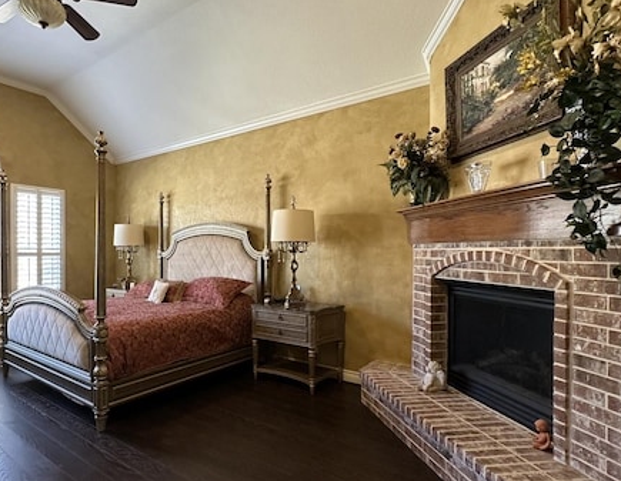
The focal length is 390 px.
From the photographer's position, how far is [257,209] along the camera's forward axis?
484 centimetres

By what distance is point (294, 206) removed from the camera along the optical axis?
4.48 meters

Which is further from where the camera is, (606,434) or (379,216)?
(379,216)

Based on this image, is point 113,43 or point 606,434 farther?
point 113,43

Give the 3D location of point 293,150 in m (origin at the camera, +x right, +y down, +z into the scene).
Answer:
(-0.24, -1.04, 4.59)

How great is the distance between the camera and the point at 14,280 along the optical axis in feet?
16.2

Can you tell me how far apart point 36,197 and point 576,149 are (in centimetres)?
619

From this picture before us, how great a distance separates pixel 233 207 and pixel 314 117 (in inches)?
60.3

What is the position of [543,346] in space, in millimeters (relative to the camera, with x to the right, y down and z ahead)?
(1299, 614, 2417)

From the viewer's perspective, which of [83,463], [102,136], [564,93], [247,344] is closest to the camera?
[564,93]

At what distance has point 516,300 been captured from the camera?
8.40ft

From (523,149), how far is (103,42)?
441 centimetres

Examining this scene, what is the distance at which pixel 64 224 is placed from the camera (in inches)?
220

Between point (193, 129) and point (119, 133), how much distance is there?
5.06ft

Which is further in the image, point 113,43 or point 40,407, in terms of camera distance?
point 113,43

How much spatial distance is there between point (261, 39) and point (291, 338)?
9.89ft

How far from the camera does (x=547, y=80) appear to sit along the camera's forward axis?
1999 mm

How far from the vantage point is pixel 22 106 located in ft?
16.8

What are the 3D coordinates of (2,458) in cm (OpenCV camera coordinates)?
(-202, 143, 219)

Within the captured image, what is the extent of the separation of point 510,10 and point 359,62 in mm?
1809

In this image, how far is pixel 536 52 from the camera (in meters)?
2.04

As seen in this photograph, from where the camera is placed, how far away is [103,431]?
2.65m

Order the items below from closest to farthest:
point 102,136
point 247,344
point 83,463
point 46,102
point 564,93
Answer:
point 564,93, point 83,463, point 102,136, point 247,344, point 46,102
